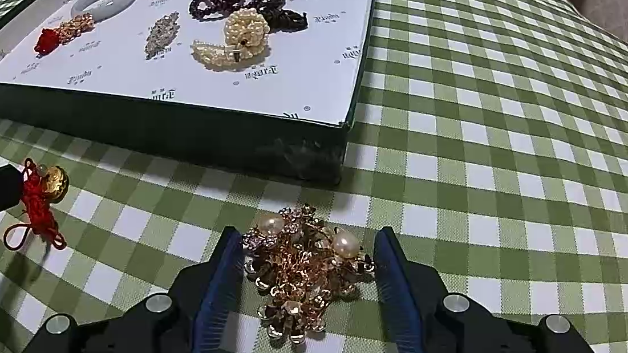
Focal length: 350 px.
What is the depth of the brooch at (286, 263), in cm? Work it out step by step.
Actual size: about 3.8 cm
Opposite edges: (249, 228), (330, 305)
Size in pixels = sqrt((330 - 249)^2 + (305 - 228)^2) = 112 px
Distance = focal length * actual size / size in pixels = 350 * 3.8 / 112 = 11.9 cm
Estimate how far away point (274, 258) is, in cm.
11.2
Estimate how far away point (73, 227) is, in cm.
12.9
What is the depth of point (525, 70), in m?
0.21
